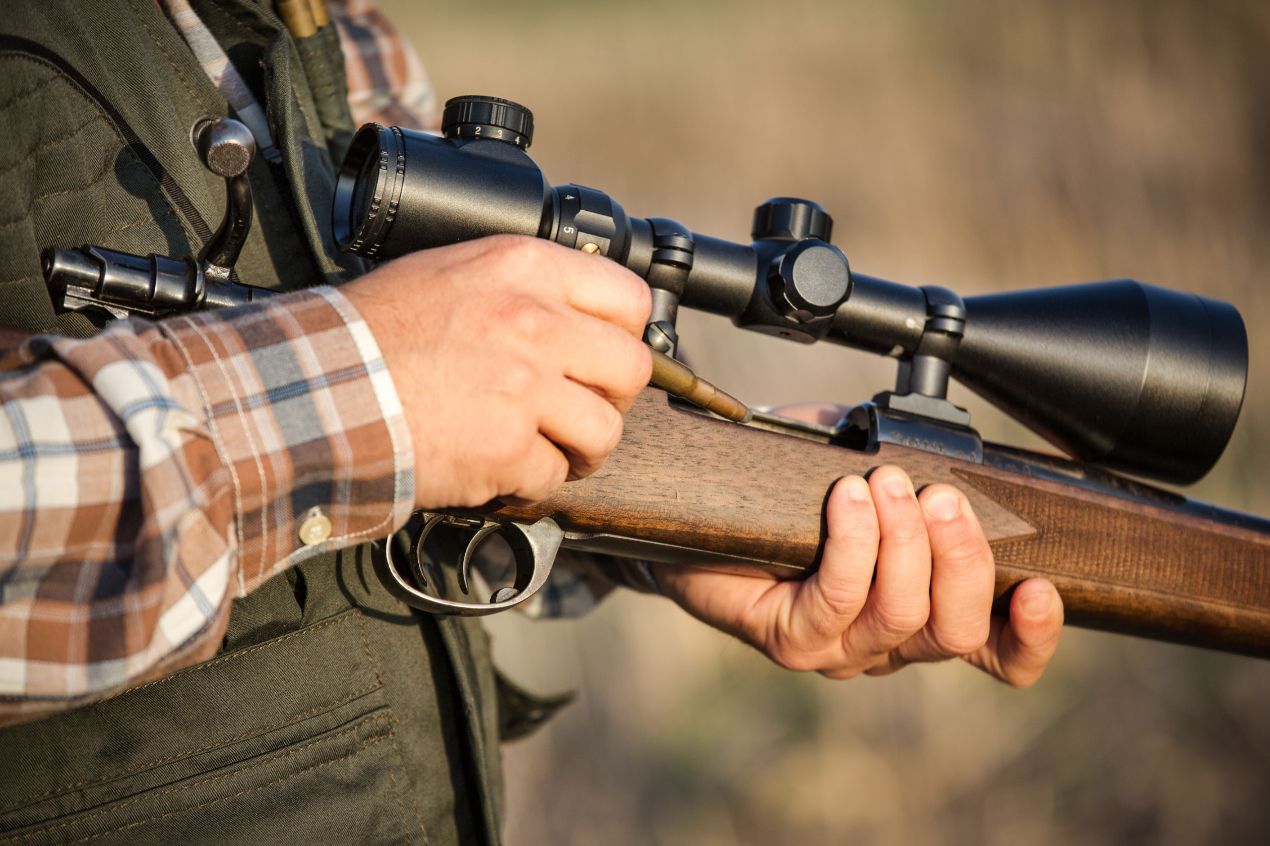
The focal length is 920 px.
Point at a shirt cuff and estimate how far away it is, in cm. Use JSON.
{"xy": [300, 426], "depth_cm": 31.8}
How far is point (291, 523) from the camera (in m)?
0.327
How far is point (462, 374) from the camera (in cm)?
33.6
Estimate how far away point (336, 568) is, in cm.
45.4
